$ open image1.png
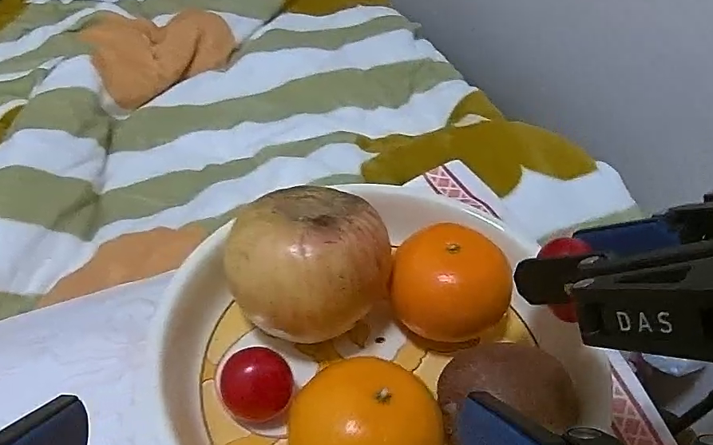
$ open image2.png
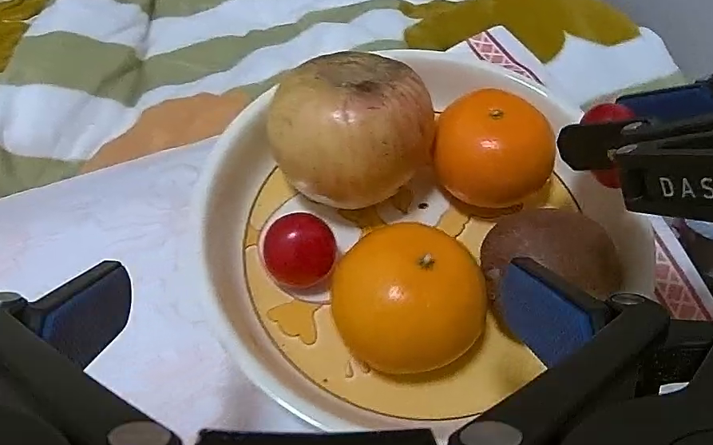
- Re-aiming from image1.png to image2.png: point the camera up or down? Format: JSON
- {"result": "down"}
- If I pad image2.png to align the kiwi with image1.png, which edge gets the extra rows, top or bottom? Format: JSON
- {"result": "top"}
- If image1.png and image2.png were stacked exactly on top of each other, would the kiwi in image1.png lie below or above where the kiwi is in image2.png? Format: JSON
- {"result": "below"}
